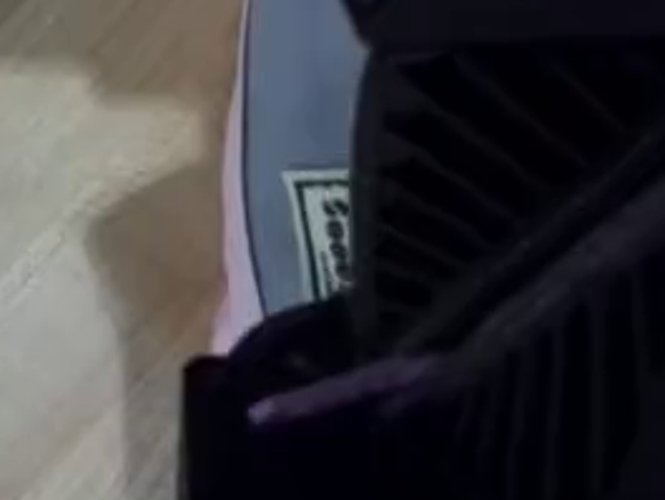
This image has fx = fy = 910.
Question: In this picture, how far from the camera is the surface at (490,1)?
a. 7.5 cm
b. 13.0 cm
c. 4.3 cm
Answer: b.

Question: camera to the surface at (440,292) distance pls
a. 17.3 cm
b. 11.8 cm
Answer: b.

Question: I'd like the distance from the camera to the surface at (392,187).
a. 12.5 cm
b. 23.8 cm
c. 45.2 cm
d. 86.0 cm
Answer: a.

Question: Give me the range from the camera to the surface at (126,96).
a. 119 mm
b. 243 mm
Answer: b.

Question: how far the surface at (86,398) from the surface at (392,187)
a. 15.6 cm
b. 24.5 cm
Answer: a.

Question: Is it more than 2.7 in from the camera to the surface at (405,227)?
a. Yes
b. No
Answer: a.

